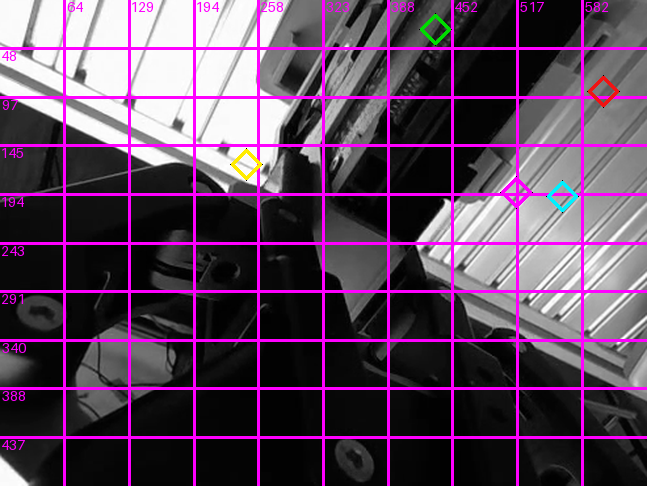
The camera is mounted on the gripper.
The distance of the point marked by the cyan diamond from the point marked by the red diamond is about 8.9 centimeters.
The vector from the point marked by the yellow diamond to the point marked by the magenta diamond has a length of 22.7 centimeters.
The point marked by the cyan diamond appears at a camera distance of 44.8 centimeters.
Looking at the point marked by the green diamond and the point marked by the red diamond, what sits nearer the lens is the point marked by the green diamond.
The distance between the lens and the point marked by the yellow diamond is 42.3 centimeters.
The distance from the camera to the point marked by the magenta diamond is 44.4 centimeters.
